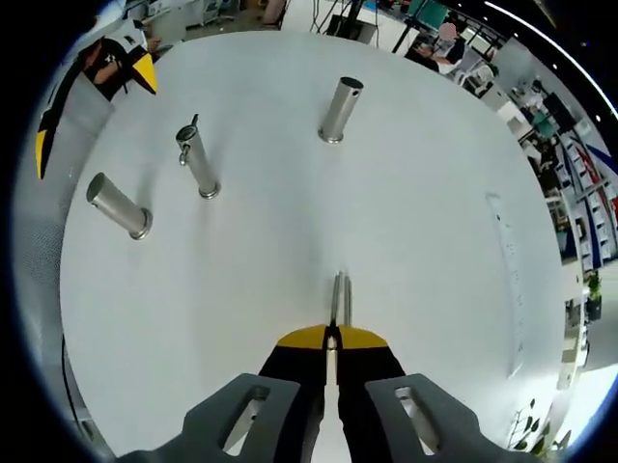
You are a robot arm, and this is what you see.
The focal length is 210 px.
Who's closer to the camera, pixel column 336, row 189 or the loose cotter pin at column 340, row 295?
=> loose cotter pin at column 340, row 295
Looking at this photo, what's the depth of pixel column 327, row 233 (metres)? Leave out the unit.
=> 0.153
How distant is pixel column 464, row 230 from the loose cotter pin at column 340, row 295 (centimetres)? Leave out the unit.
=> 16.8
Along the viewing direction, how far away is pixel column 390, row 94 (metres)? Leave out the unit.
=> 0.250
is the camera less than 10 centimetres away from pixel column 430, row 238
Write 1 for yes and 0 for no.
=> 0
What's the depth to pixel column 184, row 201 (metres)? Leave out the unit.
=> 0.134
